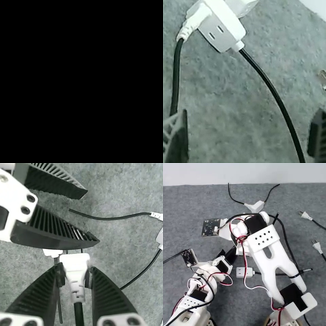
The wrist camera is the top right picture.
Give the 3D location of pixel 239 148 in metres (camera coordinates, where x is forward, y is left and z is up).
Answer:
(0.258, 0.004, -0.053)

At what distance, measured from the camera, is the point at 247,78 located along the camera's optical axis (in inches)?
12.35

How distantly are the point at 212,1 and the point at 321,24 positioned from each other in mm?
316

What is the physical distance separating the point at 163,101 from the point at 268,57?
16.9 centimetres

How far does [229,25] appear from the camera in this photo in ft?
0.925

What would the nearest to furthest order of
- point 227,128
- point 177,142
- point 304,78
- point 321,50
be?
point 177,142 → point 227,128 → point 304,78 → point 321,50

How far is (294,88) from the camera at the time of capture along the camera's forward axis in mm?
374

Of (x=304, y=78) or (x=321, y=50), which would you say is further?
(x=321, y=50)

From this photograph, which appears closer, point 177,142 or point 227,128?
point 177,142

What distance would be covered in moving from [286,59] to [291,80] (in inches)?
1.24

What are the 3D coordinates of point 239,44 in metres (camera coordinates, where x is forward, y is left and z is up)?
(0.295, 0.004, 0.034)

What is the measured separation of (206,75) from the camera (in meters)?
0.271

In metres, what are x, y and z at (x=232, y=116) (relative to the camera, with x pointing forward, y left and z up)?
(0.271, 0.010, -0.030)

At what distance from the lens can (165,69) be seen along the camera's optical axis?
240 millimetres

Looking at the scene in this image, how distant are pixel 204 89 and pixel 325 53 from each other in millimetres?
289

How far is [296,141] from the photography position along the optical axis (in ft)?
1.016

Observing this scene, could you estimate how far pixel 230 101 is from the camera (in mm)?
277

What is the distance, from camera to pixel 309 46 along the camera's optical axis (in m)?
0.467

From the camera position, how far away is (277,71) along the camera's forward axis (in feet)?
1.188

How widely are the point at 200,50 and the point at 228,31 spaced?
3.0 cm

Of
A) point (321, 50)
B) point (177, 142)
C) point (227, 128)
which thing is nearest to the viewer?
point (177, 142)
